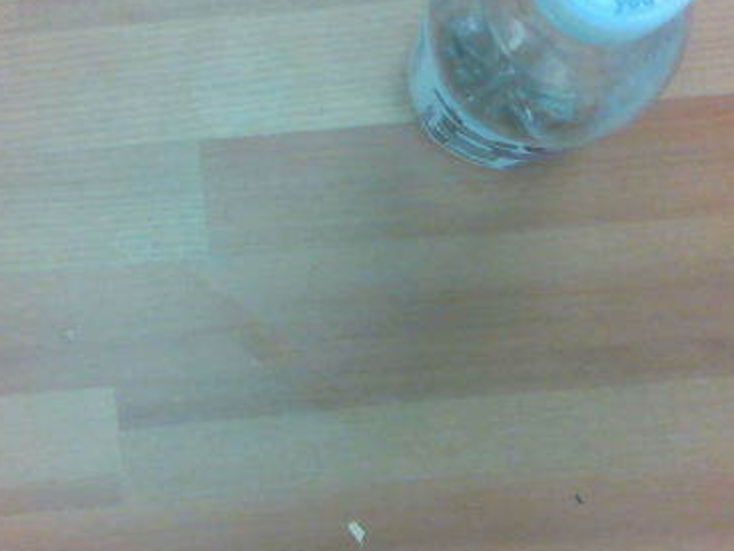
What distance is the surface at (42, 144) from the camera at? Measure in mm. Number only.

429

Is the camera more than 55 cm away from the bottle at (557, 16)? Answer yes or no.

No

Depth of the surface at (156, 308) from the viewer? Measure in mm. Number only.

432

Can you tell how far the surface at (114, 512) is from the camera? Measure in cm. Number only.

43.3

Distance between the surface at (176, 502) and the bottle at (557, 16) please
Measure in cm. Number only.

25.2

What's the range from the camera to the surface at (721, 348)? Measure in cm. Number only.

44.0

